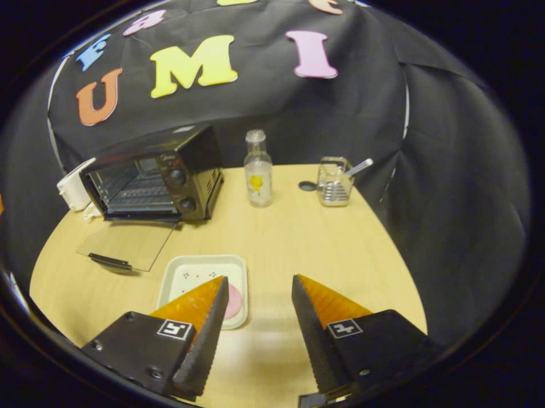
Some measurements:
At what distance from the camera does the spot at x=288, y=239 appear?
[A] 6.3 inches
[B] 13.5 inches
B
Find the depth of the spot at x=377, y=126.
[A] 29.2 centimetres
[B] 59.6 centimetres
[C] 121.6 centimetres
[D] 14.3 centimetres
B
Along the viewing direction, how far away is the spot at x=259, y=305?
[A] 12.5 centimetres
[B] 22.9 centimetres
B
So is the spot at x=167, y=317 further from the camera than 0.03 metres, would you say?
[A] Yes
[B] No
A
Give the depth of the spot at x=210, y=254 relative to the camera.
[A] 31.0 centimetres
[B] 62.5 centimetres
A
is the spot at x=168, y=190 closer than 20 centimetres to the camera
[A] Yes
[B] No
B
